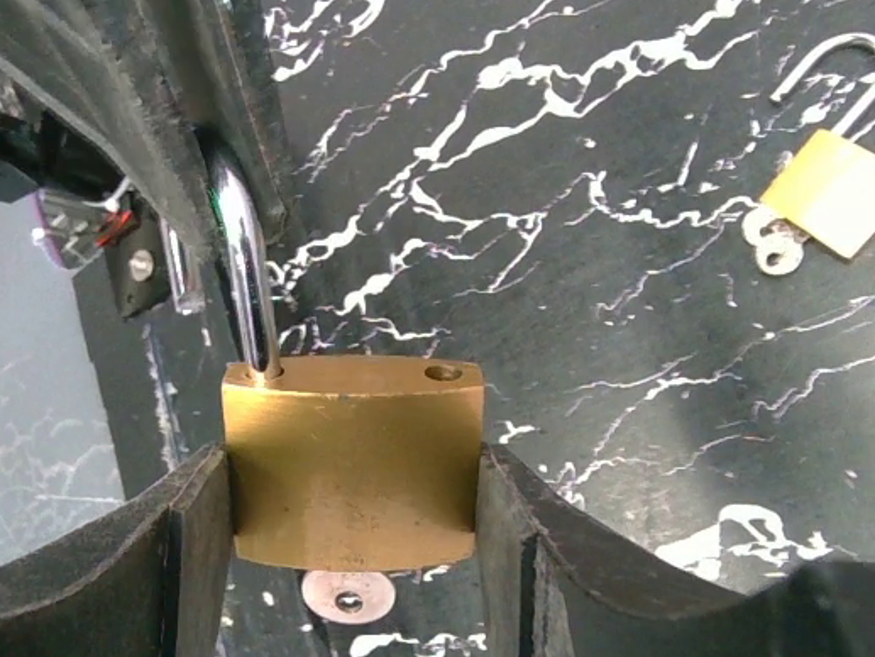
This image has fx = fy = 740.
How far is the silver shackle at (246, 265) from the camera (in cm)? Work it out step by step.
Physical size ≈ 4.1 cm
Edges: (222, 148), (270, 378)
Size in the image = √((270 − 222)² + (378 − 148)²) = 235 px
Depth = focal length × physical size / size in the image = 740 × 4.1 / 235 = 12.9 cm
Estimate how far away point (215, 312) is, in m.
0.42
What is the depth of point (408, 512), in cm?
13.8
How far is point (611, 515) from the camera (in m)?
0.29
